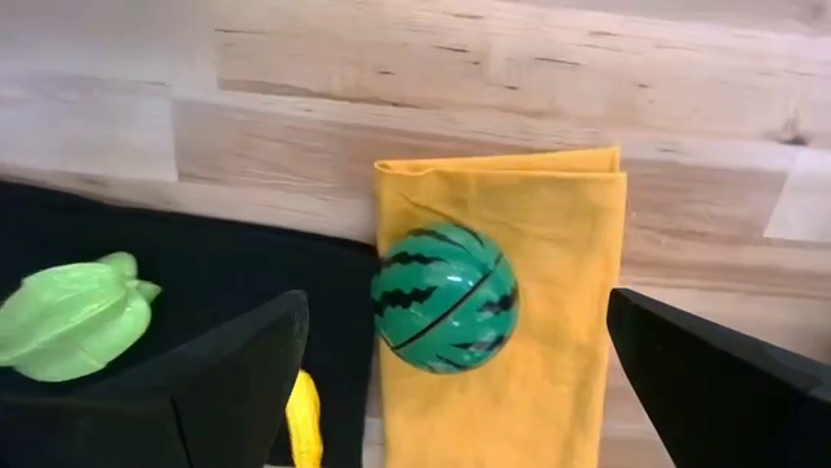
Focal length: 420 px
the yellow cloth at x=507, y=415 camera distance: 22.9 cm
the yellow cloth at x=507, y=415 left/right from fingers: right: 3.5 cm
the green striped watermelon toy at x=446, y=293 separation from fingertips: 4.2 cm
